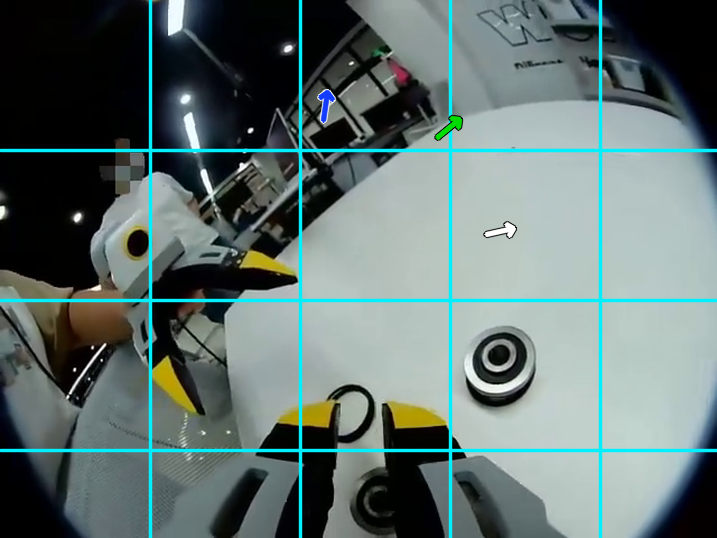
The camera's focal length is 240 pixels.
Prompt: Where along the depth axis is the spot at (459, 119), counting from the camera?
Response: 0.748m

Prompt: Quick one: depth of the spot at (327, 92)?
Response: 2.853m

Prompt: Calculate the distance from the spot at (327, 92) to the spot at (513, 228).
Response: 4.099m

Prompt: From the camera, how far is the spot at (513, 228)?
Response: 0.190m

